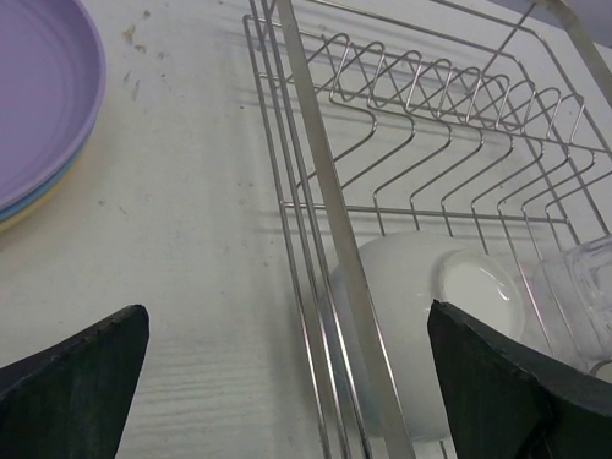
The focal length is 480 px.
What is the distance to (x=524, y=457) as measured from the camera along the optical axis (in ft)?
0.28

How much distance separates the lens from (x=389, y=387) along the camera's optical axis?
0.17m

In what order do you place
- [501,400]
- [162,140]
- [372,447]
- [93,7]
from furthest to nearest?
[93,7] → [162,140] → [372,447] → [501,400]

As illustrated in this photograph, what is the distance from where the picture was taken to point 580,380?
8.7 cm

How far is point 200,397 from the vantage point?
24.5 cm

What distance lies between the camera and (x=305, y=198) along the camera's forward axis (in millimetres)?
318

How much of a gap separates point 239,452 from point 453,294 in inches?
5.23

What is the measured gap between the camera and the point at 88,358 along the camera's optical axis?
108mm

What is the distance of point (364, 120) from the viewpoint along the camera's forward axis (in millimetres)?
406

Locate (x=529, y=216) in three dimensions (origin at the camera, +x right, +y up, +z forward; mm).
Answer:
(211, 13, 442)

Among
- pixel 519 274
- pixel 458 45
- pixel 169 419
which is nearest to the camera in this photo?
pixel 169 419

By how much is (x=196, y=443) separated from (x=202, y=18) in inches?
12.36

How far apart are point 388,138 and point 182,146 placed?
0.585 feet

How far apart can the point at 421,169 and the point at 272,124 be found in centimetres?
13.5

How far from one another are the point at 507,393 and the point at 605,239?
28.3cm

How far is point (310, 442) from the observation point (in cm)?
25.7

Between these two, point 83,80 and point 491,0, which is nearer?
point 83,80

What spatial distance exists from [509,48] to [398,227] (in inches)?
15.03

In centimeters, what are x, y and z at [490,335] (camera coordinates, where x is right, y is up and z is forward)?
(4.4, -2.5, 11.2)

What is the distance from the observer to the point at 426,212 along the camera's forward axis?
378 mm

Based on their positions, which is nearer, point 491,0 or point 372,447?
point 372,447

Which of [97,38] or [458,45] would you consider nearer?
[97,38]

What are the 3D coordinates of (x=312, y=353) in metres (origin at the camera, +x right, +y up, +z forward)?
(0.004, -0.073, 0.283)
